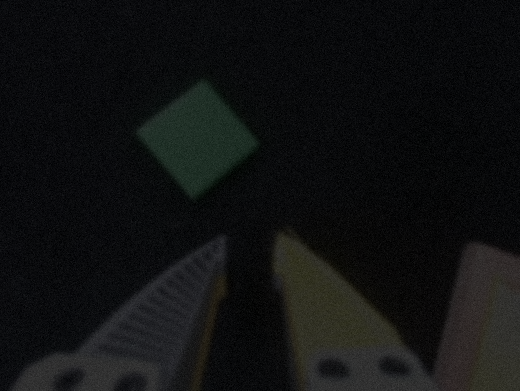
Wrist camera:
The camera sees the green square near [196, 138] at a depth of 0.14 meters.
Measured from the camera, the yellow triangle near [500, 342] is 0.14 meters away.
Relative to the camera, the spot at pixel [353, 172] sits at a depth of 0.15 meters.
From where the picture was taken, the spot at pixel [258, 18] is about 0.16 meters away.
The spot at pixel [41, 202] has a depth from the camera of 0.14 meters.
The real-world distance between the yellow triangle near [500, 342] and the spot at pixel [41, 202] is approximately 0.18 meters.
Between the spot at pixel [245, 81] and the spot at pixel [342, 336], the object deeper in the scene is the spot at pixel [245, 81].
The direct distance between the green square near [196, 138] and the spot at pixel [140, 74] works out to 0.04 meters.
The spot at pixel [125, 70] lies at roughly 0.15 meters from the camera.
